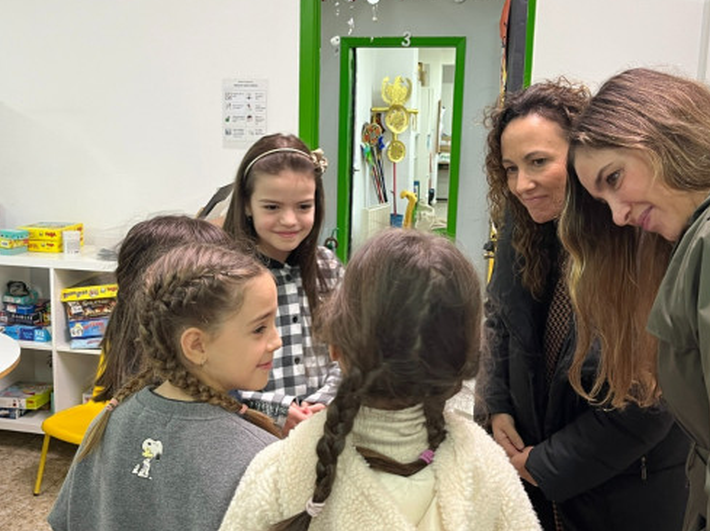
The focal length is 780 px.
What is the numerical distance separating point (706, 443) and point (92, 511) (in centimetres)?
91

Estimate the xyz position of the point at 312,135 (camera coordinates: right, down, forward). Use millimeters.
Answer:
(-201, -614, 3654)

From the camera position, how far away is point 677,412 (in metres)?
1.09

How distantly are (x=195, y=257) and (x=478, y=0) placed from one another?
387cm

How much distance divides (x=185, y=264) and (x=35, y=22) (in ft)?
10.4

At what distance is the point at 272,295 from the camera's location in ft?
3.85

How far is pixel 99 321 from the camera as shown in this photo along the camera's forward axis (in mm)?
3491

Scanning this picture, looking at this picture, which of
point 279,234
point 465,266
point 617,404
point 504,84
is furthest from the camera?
point 504,84

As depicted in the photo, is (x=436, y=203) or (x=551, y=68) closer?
(x=551, y=68)

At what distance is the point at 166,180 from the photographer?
3.76 metres

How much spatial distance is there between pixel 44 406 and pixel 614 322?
3.14m

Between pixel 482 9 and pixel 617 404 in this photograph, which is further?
pixel 482 9

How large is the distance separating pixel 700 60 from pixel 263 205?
2.41m

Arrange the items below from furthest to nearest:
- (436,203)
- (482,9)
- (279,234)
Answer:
1. (436,203)
2. (482,9)
3. (279,234)

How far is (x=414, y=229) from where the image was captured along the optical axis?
0.99 meters

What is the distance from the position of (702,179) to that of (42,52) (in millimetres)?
3492

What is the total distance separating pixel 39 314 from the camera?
365 cm

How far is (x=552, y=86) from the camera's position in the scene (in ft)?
5.10

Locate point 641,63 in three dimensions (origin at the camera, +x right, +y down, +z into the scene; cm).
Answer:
(121, -86, 337)

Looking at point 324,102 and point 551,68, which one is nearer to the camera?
point 551,68

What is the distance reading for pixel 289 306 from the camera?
176 cm

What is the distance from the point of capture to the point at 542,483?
1484 mm

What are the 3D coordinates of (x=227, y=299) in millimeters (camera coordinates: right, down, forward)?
(-188, 50, 1126)
